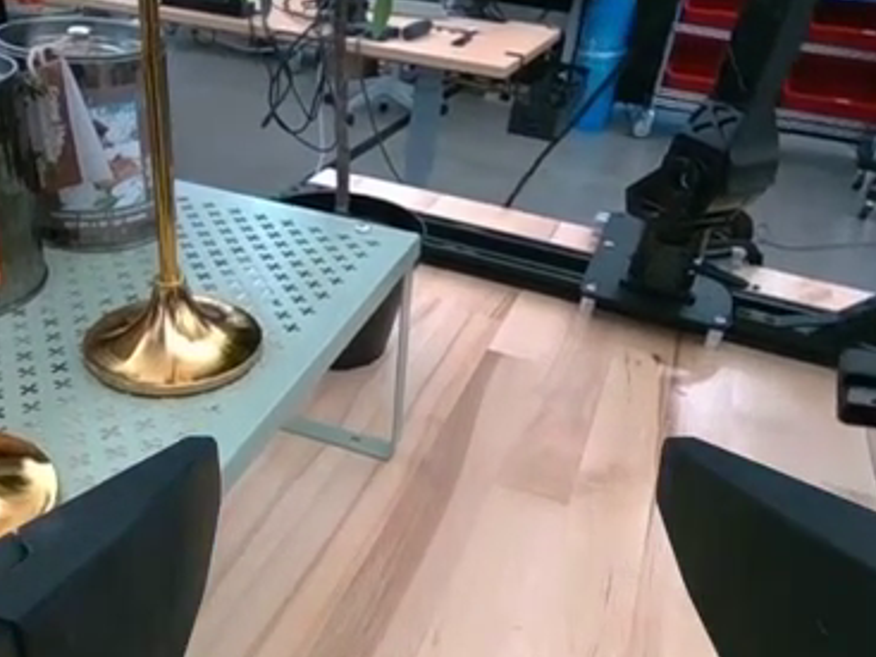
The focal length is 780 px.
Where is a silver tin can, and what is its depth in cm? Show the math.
Location: (96, 213)
Edges: (64, 17), (84, 248)
Span in the image = sqrt((84 - 64)^2 + (248 - 17)^2) = 232 px
Real span: about 10.5 cm
Depth = focal length * real span / span in the image = 780 * 10.5 / 232 = 35.3 cm
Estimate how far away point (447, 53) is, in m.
2.018
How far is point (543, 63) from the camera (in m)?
2.391
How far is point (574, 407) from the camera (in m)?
0.556
